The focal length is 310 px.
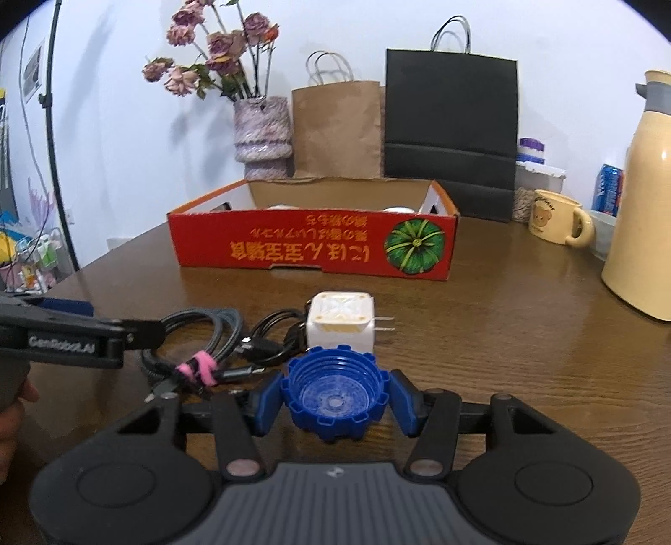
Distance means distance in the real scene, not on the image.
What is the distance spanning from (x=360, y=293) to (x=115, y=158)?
1.20 m

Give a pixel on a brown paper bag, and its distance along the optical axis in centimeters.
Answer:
(338, 130), 58.5 centimeters

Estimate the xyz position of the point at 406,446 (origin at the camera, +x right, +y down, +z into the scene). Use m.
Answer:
(0.038, 0.078, 0.153)

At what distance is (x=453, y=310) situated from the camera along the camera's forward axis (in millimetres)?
267

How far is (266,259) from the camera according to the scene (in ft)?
1.10

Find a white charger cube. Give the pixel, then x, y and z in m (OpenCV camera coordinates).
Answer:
[341,321], at (0.003, 0.012, 0.199)

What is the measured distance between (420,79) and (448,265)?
0.40m

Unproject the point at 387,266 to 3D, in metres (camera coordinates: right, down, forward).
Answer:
(0.052, -0.037, 0.314)

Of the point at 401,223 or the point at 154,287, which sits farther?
the point at 154,287

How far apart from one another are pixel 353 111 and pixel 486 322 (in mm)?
525

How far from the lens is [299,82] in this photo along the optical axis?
0.60 m

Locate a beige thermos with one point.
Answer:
[642, 201]

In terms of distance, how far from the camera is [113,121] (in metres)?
0.79

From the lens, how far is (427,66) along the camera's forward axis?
17.02 inches

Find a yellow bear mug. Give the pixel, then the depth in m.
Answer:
(554, 222), 0.420 m

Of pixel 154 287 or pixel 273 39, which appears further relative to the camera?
pixel 273 39

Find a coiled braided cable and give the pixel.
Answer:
[197, 336]

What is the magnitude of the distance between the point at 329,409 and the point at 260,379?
83 millimetres

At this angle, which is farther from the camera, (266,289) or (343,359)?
(266,289)

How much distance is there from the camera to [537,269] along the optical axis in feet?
1.12

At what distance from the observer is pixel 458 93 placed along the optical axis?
0.44 meters

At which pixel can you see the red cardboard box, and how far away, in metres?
(313, 247), 0.318 metres

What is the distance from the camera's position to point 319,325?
7.82 inches
